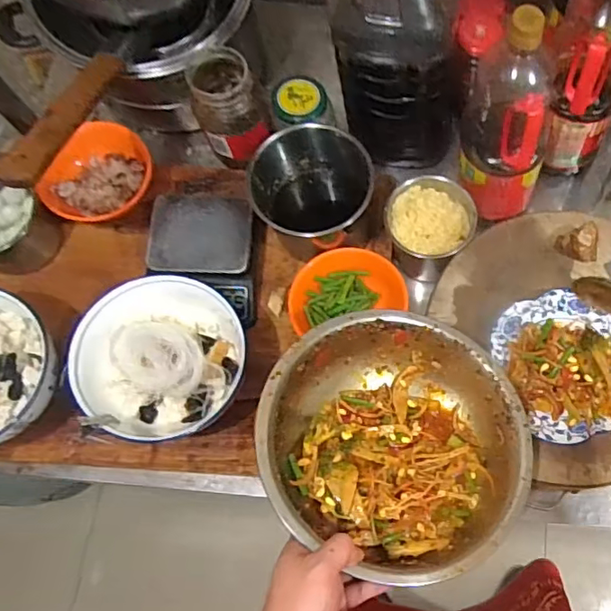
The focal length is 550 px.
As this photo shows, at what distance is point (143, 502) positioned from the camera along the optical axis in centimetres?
165.3

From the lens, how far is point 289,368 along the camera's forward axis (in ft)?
1.823

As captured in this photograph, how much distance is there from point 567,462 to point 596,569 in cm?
93.9

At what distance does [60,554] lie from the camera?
62.16 inches

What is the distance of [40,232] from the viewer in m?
0.880

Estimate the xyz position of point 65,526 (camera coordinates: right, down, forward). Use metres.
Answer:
(-0.613, 0.598, 1.577)

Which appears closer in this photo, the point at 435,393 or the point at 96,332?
the point at 435,393

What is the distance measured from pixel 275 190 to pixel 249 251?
94 millimetres

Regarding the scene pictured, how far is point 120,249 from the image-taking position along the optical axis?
2.879 feet

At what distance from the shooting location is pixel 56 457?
2.642 ft

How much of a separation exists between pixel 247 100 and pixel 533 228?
16.24 inches

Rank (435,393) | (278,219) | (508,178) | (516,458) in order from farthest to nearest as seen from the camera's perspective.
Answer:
1. (278,219)
2. (508,178)
3. (435,393)
4. (516,458)

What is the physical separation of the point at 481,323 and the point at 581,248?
0.157 meters

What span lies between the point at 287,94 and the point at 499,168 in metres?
0.300

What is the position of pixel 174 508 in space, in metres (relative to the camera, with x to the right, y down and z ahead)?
(-0.369, 0.606, 1.684)

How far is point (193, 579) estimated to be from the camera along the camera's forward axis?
65.18 inches

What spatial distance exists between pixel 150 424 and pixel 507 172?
1.809 feet

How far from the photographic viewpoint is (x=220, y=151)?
2.823 feet

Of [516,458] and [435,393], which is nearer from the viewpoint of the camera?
[516,458]

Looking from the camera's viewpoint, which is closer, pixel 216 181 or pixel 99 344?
pixel 99 344

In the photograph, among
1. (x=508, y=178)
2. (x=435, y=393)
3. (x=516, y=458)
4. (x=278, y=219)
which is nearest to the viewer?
(x=516, y=458)

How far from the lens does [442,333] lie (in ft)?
1.987

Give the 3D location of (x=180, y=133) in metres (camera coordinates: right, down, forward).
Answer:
(-0.172, -0.253, 0.982)
